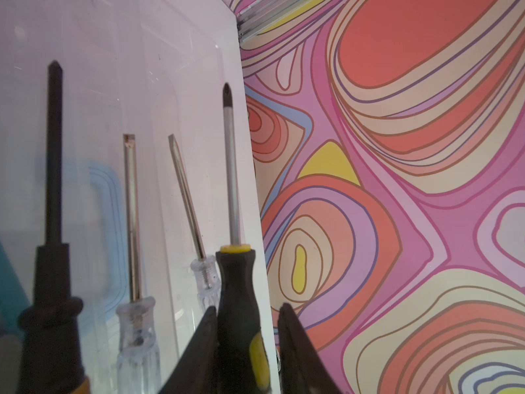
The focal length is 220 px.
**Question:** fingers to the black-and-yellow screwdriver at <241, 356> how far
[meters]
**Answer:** 0.015 m

